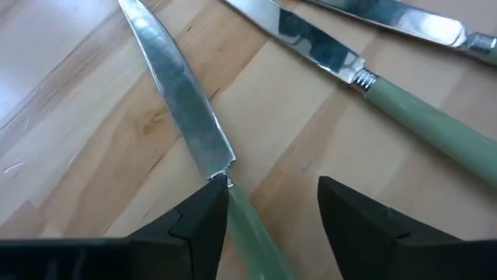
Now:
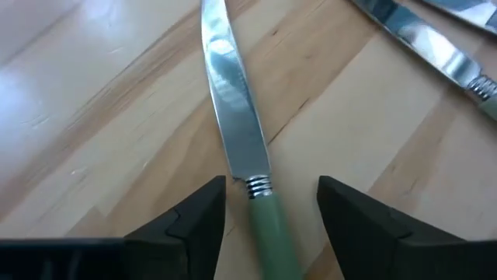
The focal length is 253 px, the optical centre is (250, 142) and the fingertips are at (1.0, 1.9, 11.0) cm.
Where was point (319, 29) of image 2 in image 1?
[226, 27]
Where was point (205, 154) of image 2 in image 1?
[125, 148]
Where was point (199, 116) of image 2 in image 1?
[120, 111]
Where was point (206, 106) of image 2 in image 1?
[126, 103]
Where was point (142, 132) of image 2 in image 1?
[69, 130]
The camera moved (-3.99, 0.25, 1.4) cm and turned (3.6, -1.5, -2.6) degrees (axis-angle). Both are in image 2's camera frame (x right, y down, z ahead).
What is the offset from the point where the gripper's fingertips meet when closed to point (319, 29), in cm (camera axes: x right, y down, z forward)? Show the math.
In image 1: (226, 27)
Lens distortion: small
With the camera's turn undone = (226, 27) rotated by (-3.6, 1.5, 2.6) degrees = (238, 45)
Disparity in x = 238 - 319 = -81 px
Pixels from centre = 238 - 250 = -12 px
Depth = (focal length * move right - pixels from centre * move ahead) / disparity = (253 * (-3.99) - (-12) * 1.4) / (-81) = (-1009.47 - (-16.8)) / (-81) = -992.67 / (-81) = 12.3 cm
Right of the camera = (x - centre x) * depth / focal length = (319 - 250) * 12.3 / 253 = 3.4 cm
Down from the camera = (y - centre y) * depth / focal length = (29 - 142) * 12.3 / 253 = -5.5 cm
From the fingertips = (right, down, depth) - fingertips = (3.4, -5.5, 12.3) - (1.0, 1.9, 11.0) = (2.4, -7.4, 1.3) cm
Between the fingers? no
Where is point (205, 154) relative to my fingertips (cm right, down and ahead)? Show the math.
In image 1: (125, 148)
Lens distortion: small
With the camera's turn undone = (125, 148) rotated by (-3.6, 1.5, 2.6) degrees = (132, 158)
Disparity in x = 132 - 205 = -73 px
Pixels from centre = 132 - 250 = -118 px
Depth = (focal length * move right - pixels from centre * move ahead) / disparity = (253 * (-3.99) - (-118) * 1.4) / (-73) = (-1009.47 - (-165.2)) / (-73) = -844.27 / (-73) = 11.6 cm
Right of the camera = (x - centre x) * depth / focal length = (205 - 250) * 11.6 / 253 = -2.1 cm
Down from the camera = (y - centre y) * depth / focal length = (154 - 142) * 11.6 / 253 = 0.6 cm
From the fingertips = (right, down, depth) - fingertips = (-2.1, 0.6, 11.6) - (1.0, 1.9, 11.0) = (-3.1, -1.3, 0.6) cm
Between the fingers? maybe
